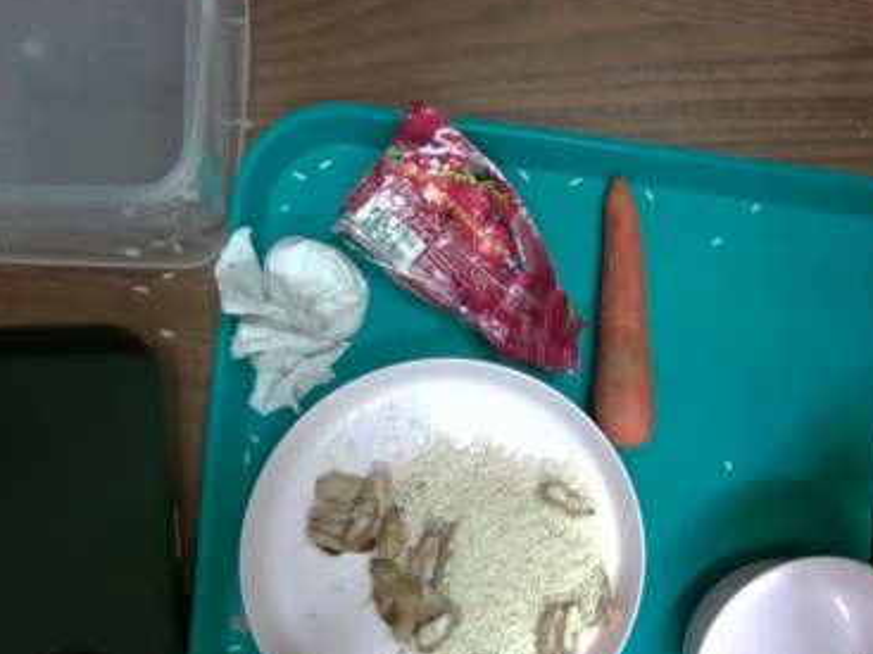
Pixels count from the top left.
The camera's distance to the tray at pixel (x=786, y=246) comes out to 38.9 cm.
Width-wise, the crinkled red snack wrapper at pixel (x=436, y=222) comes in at 6.1 cm.
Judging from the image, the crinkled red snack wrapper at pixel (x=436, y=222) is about 11.8 cm long.
